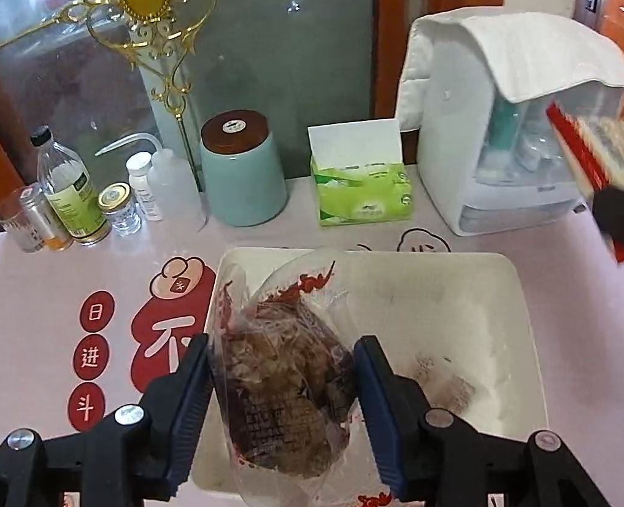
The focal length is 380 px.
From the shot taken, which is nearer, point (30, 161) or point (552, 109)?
point (552, 109)

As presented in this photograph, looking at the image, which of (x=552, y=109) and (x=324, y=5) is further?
(x=324, y=5)

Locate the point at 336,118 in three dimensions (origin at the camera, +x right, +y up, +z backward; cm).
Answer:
(4.0, 20.4, -54.8)

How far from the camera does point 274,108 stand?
512mm

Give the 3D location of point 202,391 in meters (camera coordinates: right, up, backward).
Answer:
(-0.029, -0.038, -0.096)

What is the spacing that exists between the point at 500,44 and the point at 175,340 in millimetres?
461

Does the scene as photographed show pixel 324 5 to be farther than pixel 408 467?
Yes

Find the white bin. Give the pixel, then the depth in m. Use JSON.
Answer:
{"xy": [524, 326], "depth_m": 0.315}

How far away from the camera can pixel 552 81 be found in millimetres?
290

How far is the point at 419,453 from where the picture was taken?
0.230ft

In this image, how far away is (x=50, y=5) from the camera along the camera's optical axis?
305 millimetres

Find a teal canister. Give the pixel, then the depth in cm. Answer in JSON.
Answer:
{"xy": [242, 172], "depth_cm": 43.9}

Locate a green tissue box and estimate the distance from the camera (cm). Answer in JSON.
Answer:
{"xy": [362, 185], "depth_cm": 46.7}

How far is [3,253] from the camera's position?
0.491m

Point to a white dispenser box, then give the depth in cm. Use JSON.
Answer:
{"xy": [497, 142], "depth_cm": 38.2}

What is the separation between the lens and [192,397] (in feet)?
0.277

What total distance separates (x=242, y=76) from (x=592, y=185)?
0.457 metres

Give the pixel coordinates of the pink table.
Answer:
[620, 387]

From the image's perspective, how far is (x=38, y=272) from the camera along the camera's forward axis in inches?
18.36

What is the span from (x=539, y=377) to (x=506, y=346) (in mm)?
74

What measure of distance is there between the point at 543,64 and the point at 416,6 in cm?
20.4

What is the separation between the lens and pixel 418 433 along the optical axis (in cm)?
7.3
